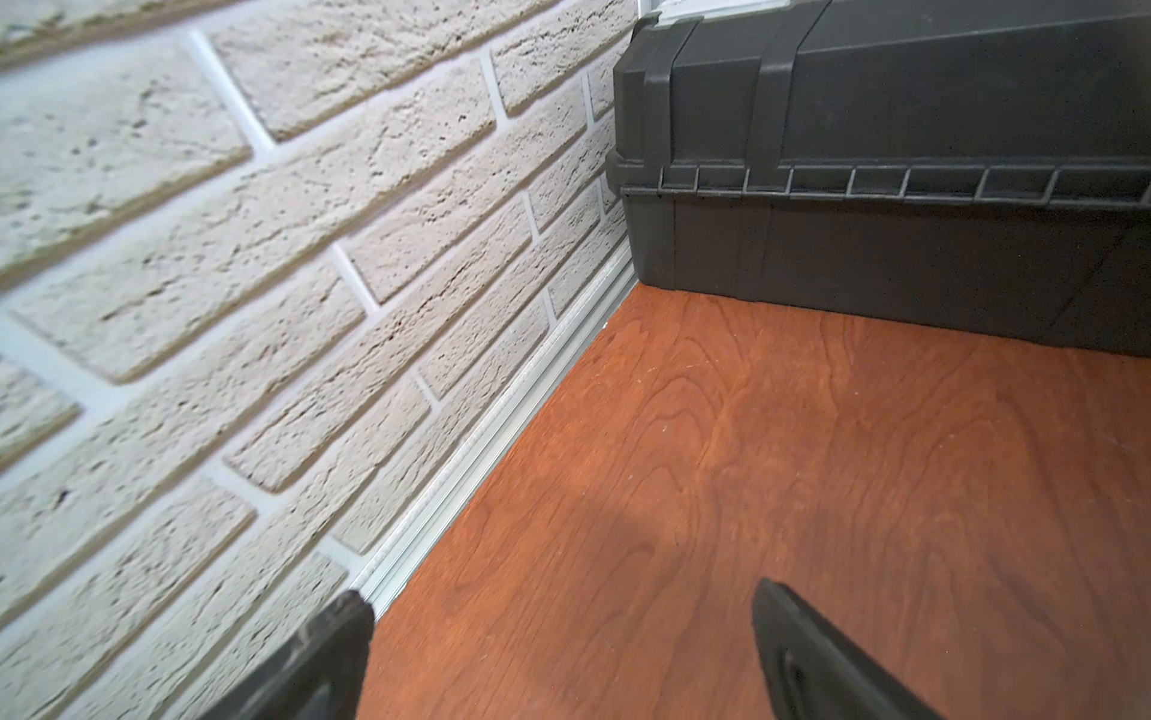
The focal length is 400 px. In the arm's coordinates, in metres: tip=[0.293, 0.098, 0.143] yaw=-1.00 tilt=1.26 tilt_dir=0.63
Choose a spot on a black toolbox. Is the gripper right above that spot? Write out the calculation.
Black toolbox: at (881, 158)
Spot straight below the gripper: (624, 698)
Offset right in the picture ~ 0.182 m
Offset up in the picture ~ 0.211 m
Picture right, in the arm's axes = (cos(yaw), sin(yaw)) = (cos(-1.00), sin(-1.00)) = (0.540, -0.841)
Picture up, in the arm's axes = (-sin(yaw), cos(yaw)) = (0.841, 0.540)
Move = offset right * picture right + offset up * picture up = 0.182 * (0.540, -0.841) + 0.211 * (0.841, 0.540) = (0.276, -0.039) m
Goal = tip + move = (0.293, 0.098) + (0.276, -0.039) = (0.569, 0.059) m
Distance to move = sqrt(0.276**2 + (-0.039)**2) = 0.279 m
Lined up (within 0.02 m)? 0.279 >= 0.02, so no
